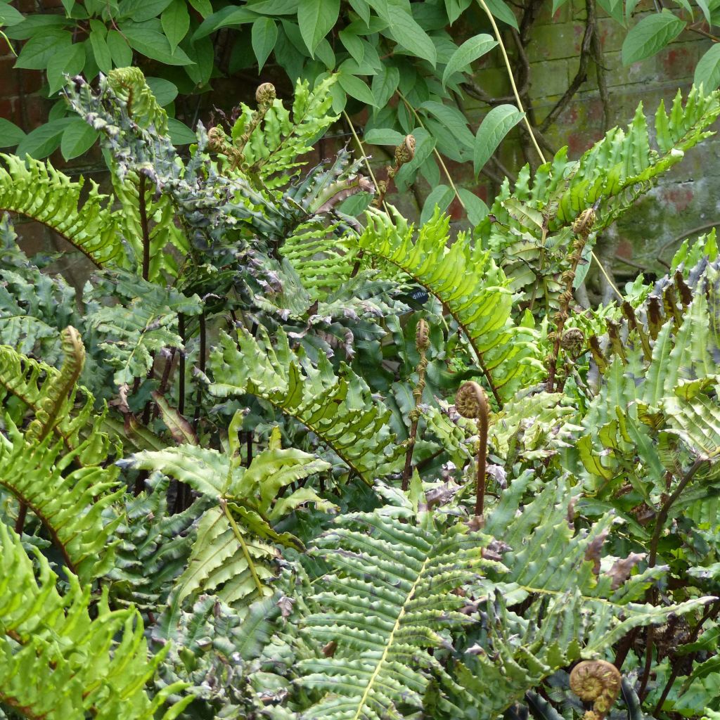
Prompt: Give me the depth of the brown fiddlehead at x=479, y=413. Tell me briefly.
Response: About 204 cm.

